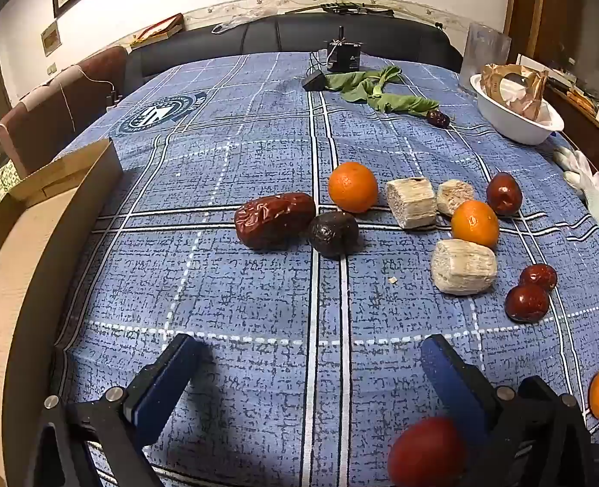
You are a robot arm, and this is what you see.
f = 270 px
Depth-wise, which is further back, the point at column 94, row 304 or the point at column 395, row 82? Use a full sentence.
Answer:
Between the point at column 94, row 304 and the point at column 395, row 82, the more distant from the lens is the point at column 395, row 82.
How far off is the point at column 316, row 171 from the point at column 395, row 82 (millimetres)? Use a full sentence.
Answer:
Measured point to point, the point at column 395, row 82 and the point at column 316, row 171 are 305 mm apart.
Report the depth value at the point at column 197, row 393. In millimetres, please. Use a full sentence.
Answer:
The camera's distance to the point at column 197, row 393 comes out to 97 mm.
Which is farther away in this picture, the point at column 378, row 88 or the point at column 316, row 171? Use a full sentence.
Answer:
Between the point at column 378, row 88 and the point at column 316, row 171, the object deeper in the scene is the point at column 378, row 88.
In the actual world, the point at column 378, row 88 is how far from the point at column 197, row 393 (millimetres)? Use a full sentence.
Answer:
A straight line from the point at column 378, row 88 to the point at column 197, row 393 would be 382 mm long.
